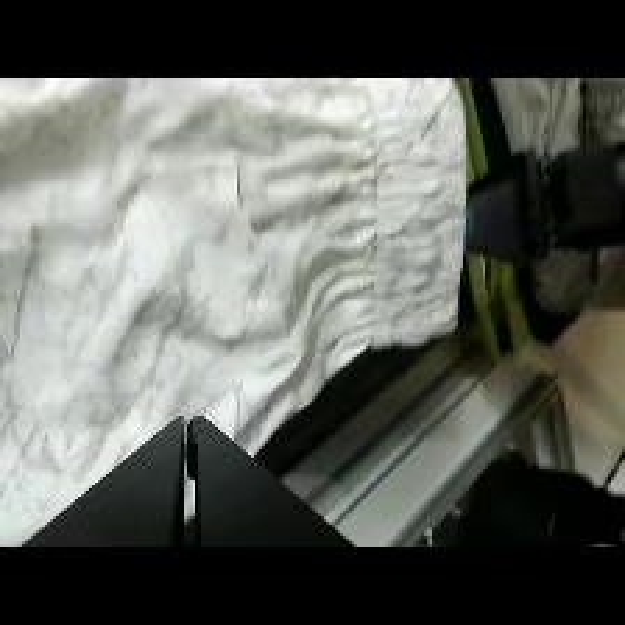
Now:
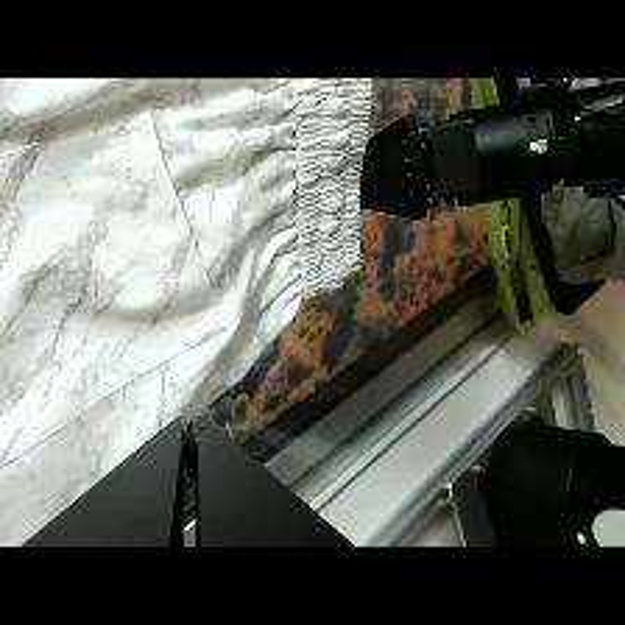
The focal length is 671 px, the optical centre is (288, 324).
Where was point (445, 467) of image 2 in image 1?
[425, 509]
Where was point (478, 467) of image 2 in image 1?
[459, 510]
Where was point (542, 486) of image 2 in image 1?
[527, 530]
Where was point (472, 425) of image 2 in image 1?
[453, 463]
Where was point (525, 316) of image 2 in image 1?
[505, 347]
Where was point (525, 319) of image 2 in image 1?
[505, 350]
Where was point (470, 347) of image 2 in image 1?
[451, 379]
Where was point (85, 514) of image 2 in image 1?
on the gripper
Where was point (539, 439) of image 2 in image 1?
[523, 478]
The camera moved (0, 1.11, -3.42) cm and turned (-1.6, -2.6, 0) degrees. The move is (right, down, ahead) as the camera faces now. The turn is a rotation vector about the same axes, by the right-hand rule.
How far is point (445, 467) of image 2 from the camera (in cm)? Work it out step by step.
Same point in image 1: (425, 509)
Lens distortion: small
Without the rotation = (425, 509) rotated by (1.6, 2.6, 0) degrees = (456, 491)
Parallax in y = 491 - 467 = 24 px
Pixels from centre = 491 - 324 = 167 px
Depth = (focal length · move down - pixels from centre · move ahead) / parallax = (671 · 1.11 - 167 · (-3.42)) / 24 = (744.81 - (-571.14)) / 24 = 1315.95 / 24 = 54.8 cm
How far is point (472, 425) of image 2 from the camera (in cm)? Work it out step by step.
Same point in image 1: (453, 463)
Lens distortion: small
Without the rotation = (453, 463) rotated by (1.6, 2.6, 0) degrees = (485, 445)
Parallax in y = 445 - 425 = 20 px
Pixels from centre = 445 - 324 = 121 px
Depth = (focal length · move down - pixels from centre · move ahead) / parallax = (671 · 1.11 - 121 · (-3.42)) / 20 = (744.81 - (-413.82)) / 20 = 1158.63 / 20 = 57.9 cm
